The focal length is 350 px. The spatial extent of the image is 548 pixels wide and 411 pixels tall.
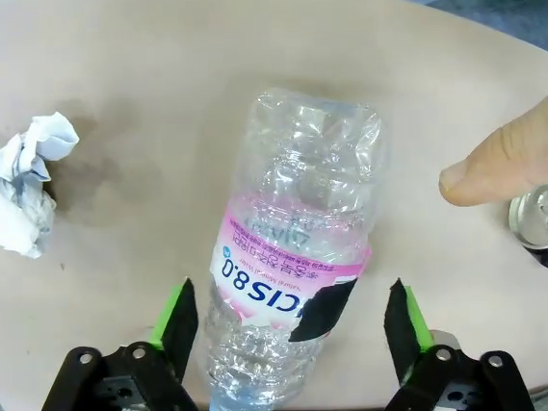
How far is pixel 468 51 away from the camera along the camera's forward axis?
5.37 inches

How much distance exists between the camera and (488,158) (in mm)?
90

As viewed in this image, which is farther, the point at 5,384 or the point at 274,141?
the point at 5,384

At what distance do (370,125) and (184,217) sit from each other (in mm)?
95

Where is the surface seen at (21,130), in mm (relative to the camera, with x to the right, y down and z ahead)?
(-127, -38, 141)

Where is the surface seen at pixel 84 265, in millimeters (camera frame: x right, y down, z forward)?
(-101, 32, 166)

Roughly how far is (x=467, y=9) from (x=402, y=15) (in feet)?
0.13

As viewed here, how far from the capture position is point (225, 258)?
4.81 inches

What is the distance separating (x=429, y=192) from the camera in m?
0.16

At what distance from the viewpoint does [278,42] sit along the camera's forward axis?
135mm

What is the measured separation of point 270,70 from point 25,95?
0.12 meters

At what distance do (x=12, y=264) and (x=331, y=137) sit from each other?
0.628ft

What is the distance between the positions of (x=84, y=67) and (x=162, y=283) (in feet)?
0.37

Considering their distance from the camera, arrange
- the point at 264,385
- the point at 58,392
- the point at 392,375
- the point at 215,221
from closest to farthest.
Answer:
the point at 58,392
the point at 264,385
the point at 215,221
the point at 392,375

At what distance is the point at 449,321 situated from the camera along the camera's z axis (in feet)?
0.62

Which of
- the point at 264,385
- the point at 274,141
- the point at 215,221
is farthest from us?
the point at 215,221

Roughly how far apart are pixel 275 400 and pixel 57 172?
0.15 meters

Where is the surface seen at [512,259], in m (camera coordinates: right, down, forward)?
(0.144, 0.033, 0.176)

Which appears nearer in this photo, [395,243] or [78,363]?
[78,363]

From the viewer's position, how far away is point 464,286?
180mm

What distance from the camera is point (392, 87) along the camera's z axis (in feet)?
0.47

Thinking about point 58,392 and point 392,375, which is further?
point 392,375

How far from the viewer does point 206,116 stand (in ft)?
0.47
